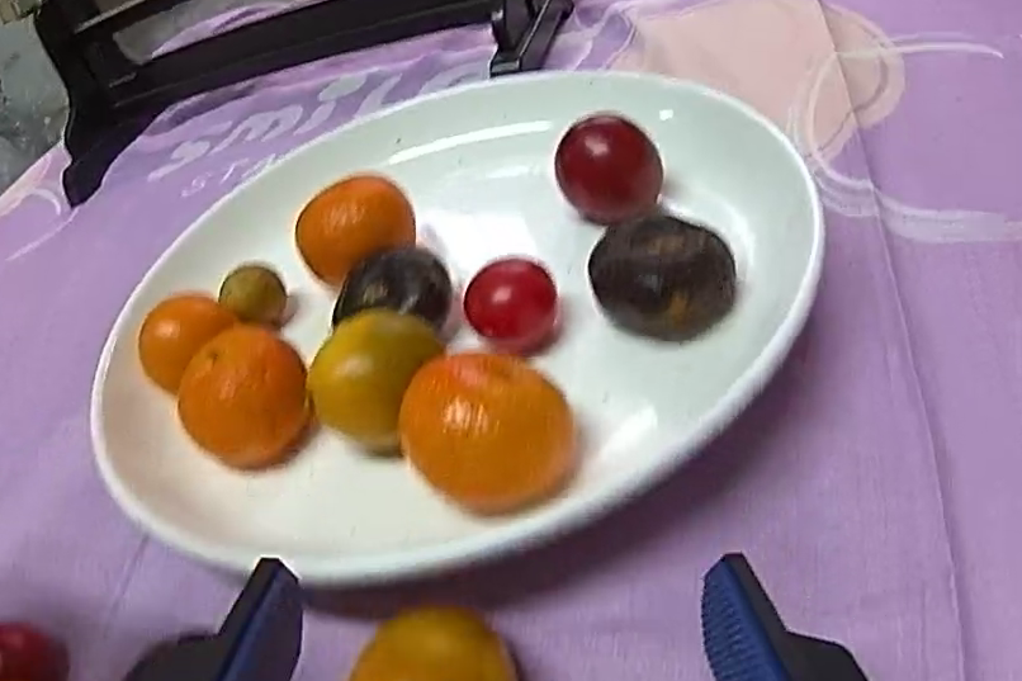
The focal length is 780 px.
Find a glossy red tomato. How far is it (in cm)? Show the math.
Position in the image: (514, 303)
Edge pixels: (464, 306), (557, 306)
Apparent size = 557 − 464 = 93 px
Actual size ≈ 2.8 cm
Distance = focal length × actual size ÷ apparent size = 780 × 2.8 ÷ 93 = 23.5 cm
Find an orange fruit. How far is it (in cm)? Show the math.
Position in the image: (486, 429)
Edge pixels: (400, 433), (575, 433)
Apparent size = 575 − 400 = 175 px
Actual size ≈ 4.3 cm
Distance = focal length × actual size ÷ apparent size = 780 × 4.3 ÷ 175 = 19.2 cm
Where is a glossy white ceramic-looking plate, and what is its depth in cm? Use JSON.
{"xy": [344, 515], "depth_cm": 21.5}
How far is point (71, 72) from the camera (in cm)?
49.0
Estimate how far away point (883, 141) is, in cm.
26.5
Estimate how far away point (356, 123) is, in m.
0.35
